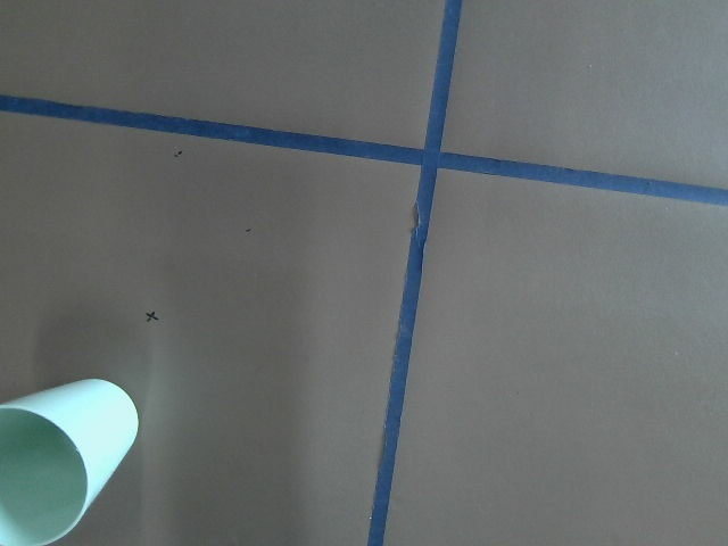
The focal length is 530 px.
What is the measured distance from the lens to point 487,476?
0.349 metres

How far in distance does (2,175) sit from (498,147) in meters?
0.316

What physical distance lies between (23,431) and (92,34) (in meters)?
0.247

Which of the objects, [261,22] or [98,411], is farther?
[261,22]

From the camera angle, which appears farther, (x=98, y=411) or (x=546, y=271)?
(x=546, y=271)

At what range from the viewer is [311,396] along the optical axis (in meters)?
0.345

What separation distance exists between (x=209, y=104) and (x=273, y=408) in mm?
200

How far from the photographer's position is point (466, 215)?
1.097 feet

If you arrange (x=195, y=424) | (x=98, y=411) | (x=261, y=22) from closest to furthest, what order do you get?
(x=98, y=411), (x=261, y=22), (x=195, y=424)

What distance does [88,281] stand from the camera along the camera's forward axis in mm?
340

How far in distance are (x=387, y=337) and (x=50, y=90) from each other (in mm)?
264

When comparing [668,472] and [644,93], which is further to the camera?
[668,472]

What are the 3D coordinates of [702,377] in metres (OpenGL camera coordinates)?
(0.220, -0.069, -0.342)

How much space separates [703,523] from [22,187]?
0.499 m

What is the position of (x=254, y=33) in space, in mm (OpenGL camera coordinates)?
(-69, 147, -326)

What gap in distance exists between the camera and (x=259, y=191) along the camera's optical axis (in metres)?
0.334

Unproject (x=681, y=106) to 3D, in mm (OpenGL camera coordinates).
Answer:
(197, 103, -327)

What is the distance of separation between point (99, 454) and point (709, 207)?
0.390 meters

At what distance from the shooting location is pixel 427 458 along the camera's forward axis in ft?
1.143

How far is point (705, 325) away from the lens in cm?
33.9

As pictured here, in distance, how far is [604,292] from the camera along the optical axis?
0.338 meters

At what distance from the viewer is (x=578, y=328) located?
34.0 centimetres

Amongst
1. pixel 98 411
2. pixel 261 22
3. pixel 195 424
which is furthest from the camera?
pixel 195 424
